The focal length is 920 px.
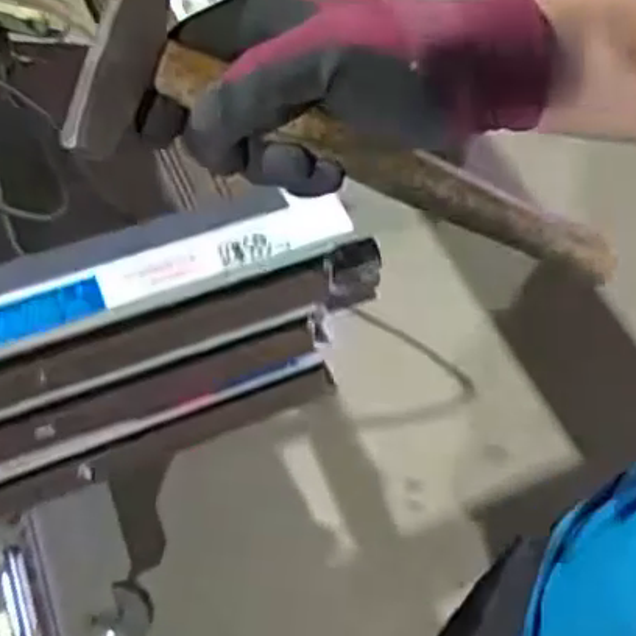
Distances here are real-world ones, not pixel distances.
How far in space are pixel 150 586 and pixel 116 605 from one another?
0.06 m

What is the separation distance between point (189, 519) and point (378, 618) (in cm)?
33.1

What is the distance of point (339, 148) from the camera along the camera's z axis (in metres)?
0.42

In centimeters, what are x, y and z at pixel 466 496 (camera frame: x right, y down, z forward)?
(24.4, 29.2, 150.5)

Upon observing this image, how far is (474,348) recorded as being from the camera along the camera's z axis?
161.5 centimetres

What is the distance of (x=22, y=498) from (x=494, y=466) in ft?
3.38

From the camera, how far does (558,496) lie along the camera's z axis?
1502 millimetres

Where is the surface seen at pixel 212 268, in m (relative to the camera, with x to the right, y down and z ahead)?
(-0.058, -0.027, 0.510)

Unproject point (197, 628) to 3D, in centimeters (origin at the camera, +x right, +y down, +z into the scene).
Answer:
(-18.5, 47.7, 142.2)

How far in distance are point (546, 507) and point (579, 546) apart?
0.95m

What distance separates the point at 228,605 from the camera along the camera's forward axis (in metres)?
1.43

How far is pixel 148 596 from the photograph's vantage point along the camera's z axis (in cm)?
140.8

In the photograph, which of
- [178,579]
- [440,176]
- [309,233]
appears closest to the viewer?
[440,176]

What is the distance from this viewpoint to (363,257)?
2.465 ft

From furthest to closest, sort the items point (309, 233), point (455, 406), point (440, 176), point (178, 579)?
point (455, 406)
point (178, 579)
point (309, 233)
point (440, 176)

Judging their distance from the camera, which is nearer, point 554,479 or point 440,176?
point 440,176

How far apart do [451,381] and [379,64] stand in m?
1.27

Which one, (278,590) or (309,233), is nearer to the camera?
(309,233)

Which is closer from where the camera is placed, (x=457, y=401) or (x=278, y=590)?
(x=278, y=590)

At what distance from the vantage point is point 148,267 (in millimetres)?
505

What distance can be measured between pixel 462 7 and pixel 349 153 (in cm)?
8.2

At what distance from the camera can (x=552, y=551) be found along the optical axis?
0.57m

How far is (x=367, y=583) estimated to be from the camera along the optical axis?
4.739 ft
